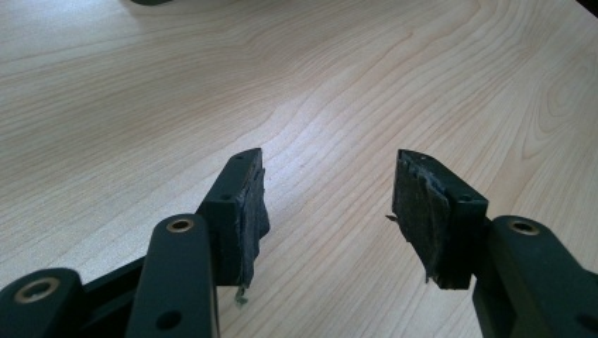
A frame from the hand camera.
### The spot at pixel (516,193) is how far from the camera? Report lengths in centimeters. Number only.
20.4

### The spot at pixel (440,234) is how far from the camera? Report lengths in centimeters. Number only.
7.7

### The spot at pixel (459,168) is how far from the camera? Report lengths in centimeters. Number only.
19.8

### The spot at pixel (487,276) is how far from the camera? Report lengths in centimeters. Number only.
7.1

### The spot at pixel (538,141) is how far from the camera? Report lengths in centimeters. Number only.
23.9

